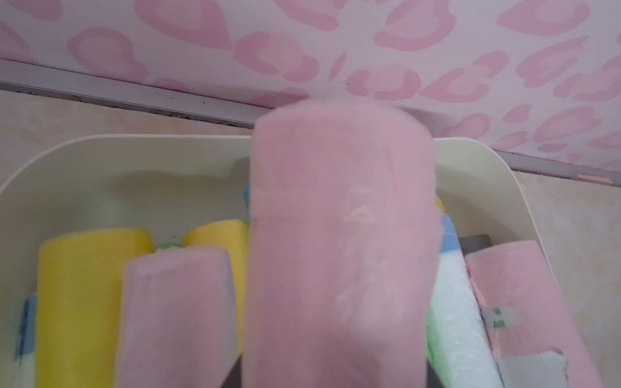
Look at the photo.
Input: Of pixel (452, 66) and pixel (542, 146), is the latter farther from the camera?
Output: Yes
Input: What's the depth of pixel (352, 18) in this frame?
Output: 24.0 cm
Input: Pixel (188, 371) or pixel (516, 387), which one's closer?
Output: Pixel (188, 371)
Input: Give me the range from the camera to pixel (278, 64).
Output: 28.3 cm
